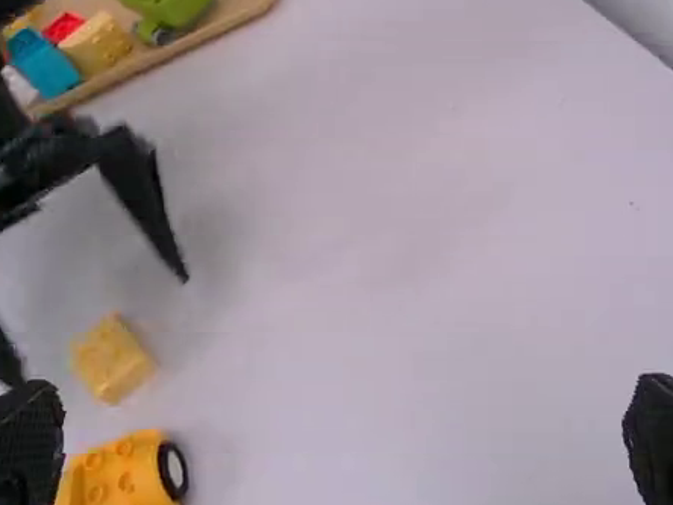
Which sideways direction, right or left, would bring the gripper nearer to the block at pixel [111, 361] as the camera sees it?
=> Left
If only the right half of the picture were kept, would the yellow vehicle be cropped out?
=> Yes
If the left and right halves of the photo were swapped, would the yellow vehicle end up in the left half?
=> No
